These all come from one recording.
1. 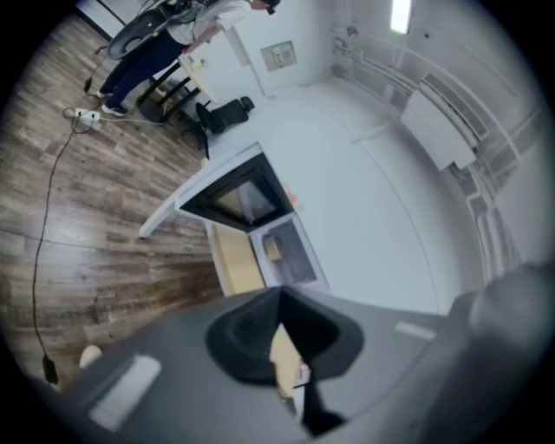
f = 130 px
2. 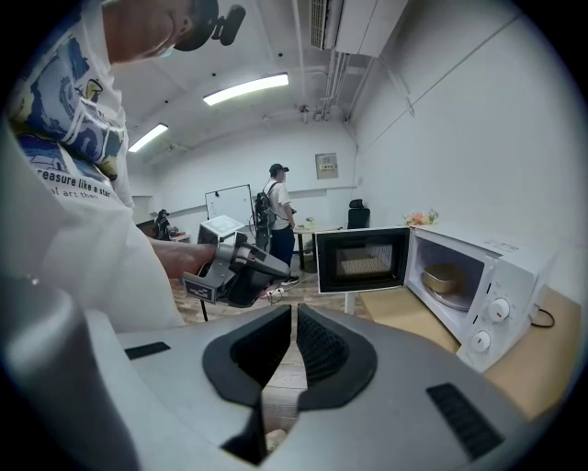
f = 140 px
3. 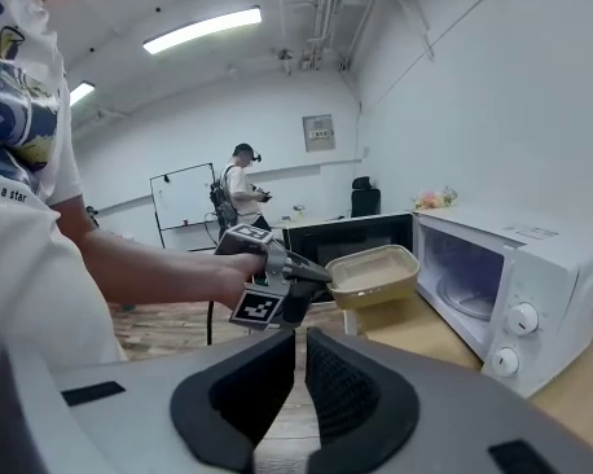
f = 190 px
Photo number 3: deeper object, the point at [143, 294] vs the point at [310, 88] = point at [310, 88]
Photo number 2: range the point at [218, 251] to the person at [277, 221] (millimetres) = 1664
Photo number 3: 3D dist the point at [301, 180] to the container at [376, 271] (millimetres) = 2668
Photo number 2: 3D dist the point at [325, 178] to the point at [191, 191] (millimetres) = 3213
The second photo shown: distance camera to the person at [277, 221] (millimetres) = 1848
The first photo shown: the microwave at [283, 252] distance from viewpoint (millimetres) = 534
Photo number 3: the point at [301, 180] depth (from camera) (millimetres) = 2872
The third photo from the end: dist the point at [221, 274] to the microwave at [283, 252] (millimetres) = 256
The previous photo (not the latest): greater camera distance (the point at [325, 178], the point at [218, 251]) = point at [325, 178]
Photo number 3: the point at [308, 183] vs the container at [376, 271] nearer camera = container at [376, 271]
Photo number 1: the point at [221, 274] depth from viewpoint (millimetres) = 376
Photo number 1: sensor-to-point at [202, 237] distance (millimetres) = 1228
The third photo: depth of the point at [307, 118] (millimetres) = 2655
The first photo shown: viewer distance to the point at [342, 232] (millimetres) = 1211
